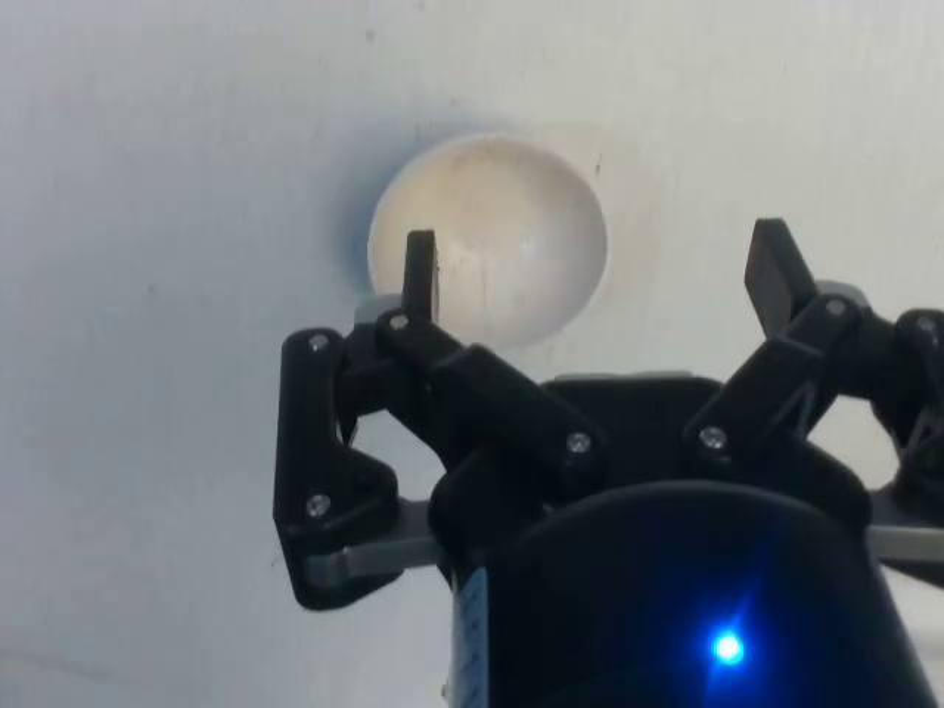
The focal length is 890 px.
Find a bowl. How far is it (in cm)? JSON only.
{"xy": [494, 238], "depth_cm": 48.7}
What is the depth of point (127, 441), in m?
0.568
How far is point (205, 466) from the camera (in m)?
0.581
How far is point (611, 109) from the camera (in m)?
0.454
